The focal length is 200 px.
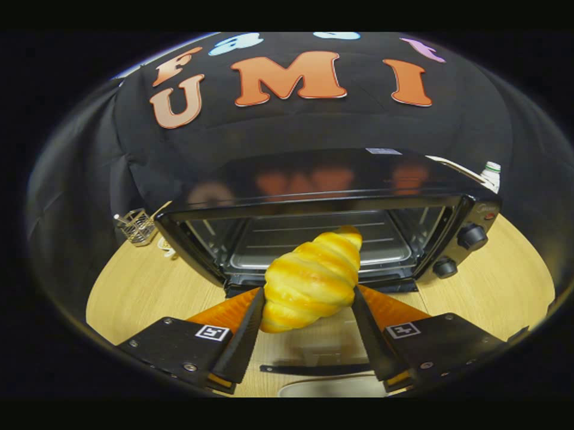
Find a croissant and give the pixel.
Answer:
[312, 280]

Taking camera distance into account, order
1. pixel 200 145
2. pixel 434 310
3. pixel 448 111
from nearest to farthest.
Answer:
pixel 434 310
pixel 448 111
pixel 200 145

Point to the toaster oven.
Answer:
[339,179]

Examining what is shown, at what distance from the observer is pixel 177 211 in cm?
18.5

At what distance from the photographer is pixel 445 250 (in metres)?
0.157

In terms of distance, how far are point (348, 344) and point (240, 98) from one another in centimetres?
90.2

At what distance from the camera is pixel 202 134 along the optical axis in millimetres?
766

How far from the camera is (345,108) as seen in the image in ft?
2.001

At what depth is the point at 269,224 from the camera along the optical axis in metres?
0.370

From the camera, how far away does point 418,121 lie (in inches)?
22.19

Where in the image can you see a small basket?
(137, 227)

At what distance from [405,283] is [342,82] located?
0.751 meters

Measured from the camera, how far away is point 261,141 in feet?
2.496

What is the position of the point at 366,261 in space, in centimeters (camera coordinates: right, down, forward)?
(10.8, 7.4, 24.5)

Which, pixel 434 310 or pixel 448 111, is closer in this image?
pixel 434 310

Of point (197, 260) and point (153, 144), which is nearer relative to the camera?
point (197, 260)

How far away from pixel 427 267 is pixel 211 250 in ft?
0.953

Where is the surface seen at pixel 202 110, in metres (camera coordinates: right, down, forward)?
(-0.387, -0.530, 0.682)

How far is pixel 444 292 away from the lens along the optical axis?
21.6 centimetres

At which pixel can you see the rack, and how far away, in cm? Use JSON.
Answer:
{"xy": [279, 239], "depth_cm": 32.4}

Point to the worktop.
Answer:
(142,286)

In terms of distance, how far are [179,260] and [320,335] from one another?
1.233 ft
